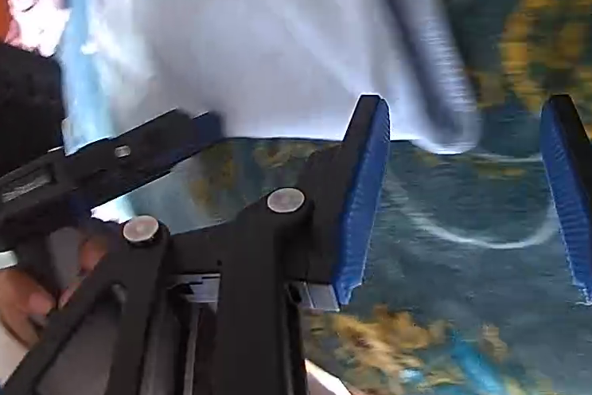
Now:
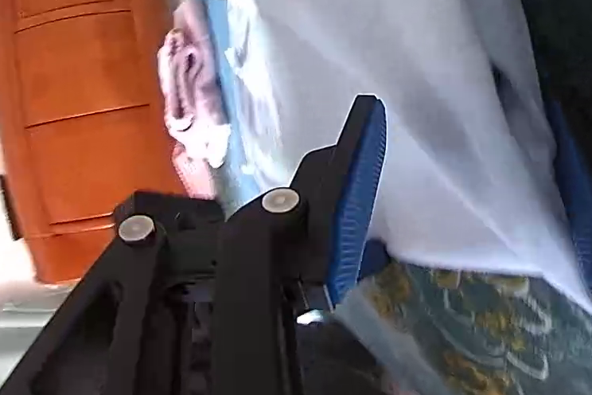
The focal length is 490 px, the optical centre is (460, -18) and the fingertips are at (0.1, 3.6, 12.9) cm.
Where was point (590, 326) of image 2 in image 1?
[401, 197]
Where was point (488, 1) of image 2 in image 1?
out of view
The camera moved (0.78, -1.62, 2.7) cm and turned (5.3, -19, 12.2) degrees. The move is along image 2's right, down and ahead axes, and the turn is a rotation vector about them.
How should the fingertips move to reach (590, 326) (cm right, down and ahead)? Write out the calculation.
Same point in image 1: (401, 197)
Lens distortion: too large to triangulate
Depth by eye ≈ 11.4 cm
Right of the camera ≈ 3.8 cm
Down from the camera ≈ 10.1 cm
Offset = (right, down, depth) - fingertips = (3.8, 10.1, 11.4) - (0.1, 3.6, 12.9) = (3.7, 6.5, -1.5) cm
Between the fingers? no
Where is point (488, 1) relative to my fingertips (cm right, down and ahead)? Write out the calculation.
Same point in image 1: out of view, so can't triangulate
Depth by eye ≈ 11.9 cm
Right of the camera = (x - centre x) × depth / focal length = (488 - 460) × 11.9 / 490 = 0.7 cm
Down from the camera = (y - centre y) × depth / focal length = (1 - (-18)) × 11.9 / 490 = 0.5 cm
Offset = (right, down, depth) - fingertips = (0.7, 0.5, 11.9) - (0.1, 3.6, 12.9) = (0.6, -3.1, -1.0) cm
Between the fingers? no
